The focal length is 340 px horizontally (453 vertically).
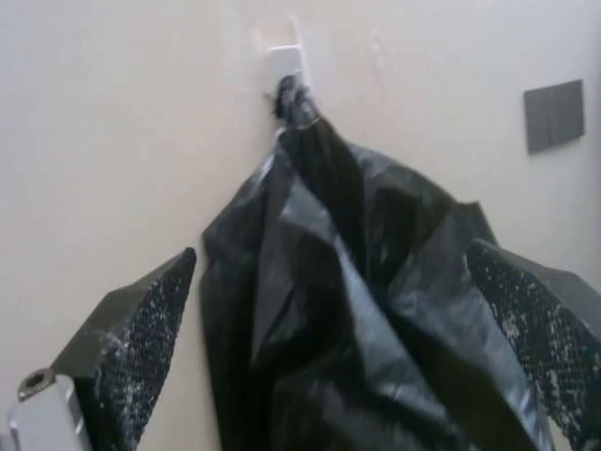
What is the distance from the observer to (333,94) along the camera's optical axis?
0.381 m

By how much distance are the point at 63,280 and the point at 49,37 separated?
0.522 feet

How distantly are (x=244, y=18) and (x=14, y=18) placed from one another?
0.191m

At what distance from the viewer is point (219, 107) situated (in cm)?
34.5

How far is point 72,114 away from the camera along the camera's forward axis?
0.296 m

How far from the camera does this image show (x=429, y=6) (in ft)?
1.330

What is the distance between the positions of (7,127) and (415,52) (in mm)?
416

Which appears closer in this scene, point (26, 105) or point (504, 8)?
point (26, 105)

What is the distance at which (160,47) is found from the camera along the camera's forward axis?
31.7 centimetres

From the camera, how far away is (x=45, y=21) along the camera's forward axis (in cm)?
28.1

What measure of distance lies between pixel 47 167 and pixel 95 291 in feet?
0.304

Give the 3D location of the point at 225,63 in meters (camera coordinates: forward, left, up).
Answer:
(0.341, 0.077, 0.124)

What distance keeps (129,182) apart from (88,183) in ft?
0.110

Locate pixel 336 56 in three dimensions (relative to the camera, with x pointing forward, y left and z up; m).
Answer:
(0.379, -0.041, 0.144)

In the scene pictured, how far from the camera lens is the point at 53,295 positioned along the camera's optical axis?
306 mm

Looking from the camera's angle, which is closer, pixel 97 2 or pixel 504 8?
pixel 97 2

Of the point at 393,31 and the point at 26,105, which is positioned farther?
the point at 393,31

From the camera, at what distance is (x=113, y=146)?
0.311m

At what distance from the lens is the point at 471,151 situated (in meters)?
0.444

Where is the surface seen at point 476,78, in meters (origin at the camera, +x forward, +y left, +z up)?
(0.434, -0.230, 0.144)

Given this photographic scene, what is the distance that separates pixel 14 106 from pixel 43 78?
2.8 centimetres
